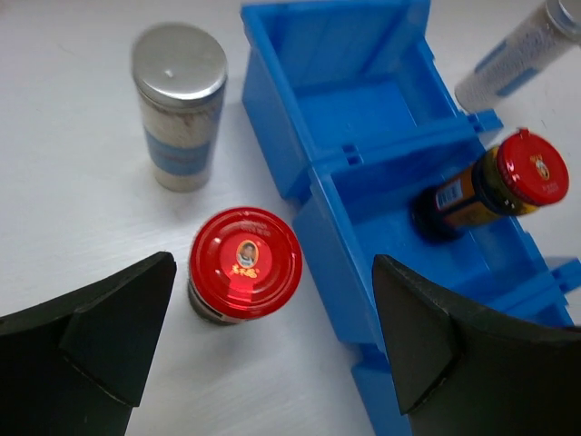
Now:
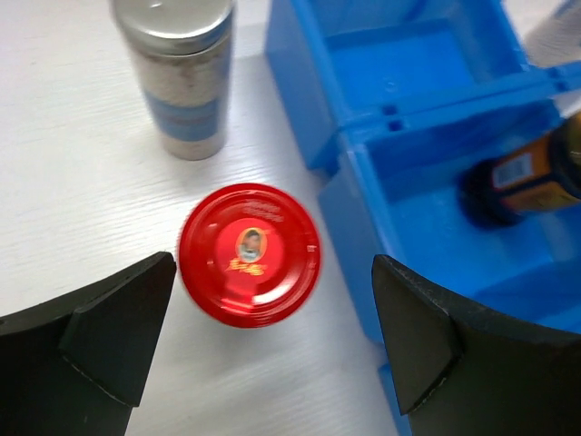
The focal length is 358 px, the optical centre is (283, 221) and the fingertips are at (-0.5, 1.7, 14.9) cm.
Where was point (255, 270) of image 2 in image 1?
[251, 273]
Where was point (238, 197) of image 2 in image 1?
[236, 217]
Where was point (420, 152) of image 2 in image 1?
[376, 181]
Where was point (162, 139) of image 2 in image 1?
[157, 175]
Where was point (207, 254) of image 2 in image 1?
[213, 262]
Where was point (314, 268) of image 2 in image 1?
[296, 271]
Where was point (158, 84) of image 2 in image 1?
[163, 131]
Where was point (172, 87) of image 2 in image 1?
[175, 133]
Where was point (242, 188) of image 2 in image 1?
[239, 210]
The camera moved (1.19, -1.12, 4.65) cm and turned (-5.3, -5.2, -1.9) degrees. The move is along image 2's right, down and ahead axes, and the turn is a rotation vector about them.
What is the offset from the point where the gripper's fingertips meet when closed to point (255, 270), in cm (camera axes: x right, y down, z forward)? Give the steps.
In image 1: (251, 273)
Lens distortion: small
With the camera's turn undone = (251, 273) rotated by (5.3, 5.2, 1.9) degrees = (283, 239)
Disparity in y = 239 − 270 = -31 px
Pixels from centre = 239 − 221 = 18 px
Depth = (focal length × move down − pixels from centre × move ahead) ÷ disparity = (358 × (-1.12) − 18 × 4.65) ÷ (-31) = (-400.96 − 83.7) ÷ (-31) = -484.66 ÷ (-31) = 15.6 cm
Right of the camera = (x − centre x) × depth ÷ focal length = (255 − 283) × 15.6 ÷ 358 = -1.2 cm
Down from the camera = (y − centre y) × depth ÷ focal length = (270 − 221) × 15.6 ÷ 358 = 2.1 cm
From the fingertips = (right, down, depth) − fingertips = (-1.2, 2.1, 15.6) − (-0.5, 1.7, 14.9) = (-0.7, 0.4, 0.7) cm
Would the fingertips close on that exact spot? yes
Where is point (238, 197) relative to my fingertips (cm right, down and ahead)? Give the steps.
In image 1: (236, 217)
Lens distortion: small
With the camera's turn undone = (236, 217) rotated by (5.3, 5.2, 1.9) degrees = (269, 183)
Disparity in x = 269 − 238 = 31 px
Pixels from centre = 269 − 283 = -14 px
Depth = (focal length × move right − pixels from centre × move ahead) ÷ disparity = (358 × 1.19 − (-14) × 4.65) ÷ 31 = (426.02 − (-65.1)) ÷ 31 = 491.12 ÷ 31 = 15.8 cm
Right of the camera = (x − centre x) × depth ÷ focal length = (238 − 283) × 15.8 ÷ 358 = -2.0 cm
Down from the camera = (y − centre y) × depth ÷ focal length = (197 − 221) × 15.8 ÷ 358 = -1.1 cm
From the fingertips = (right, down, depth) − fingertips = (-2.0, -1.1, 15.8) − (-0.5, 1.7, 14.9) = (-1.5, -2.8, 0.9) cm
Would the fingertips close on that exact spot? no
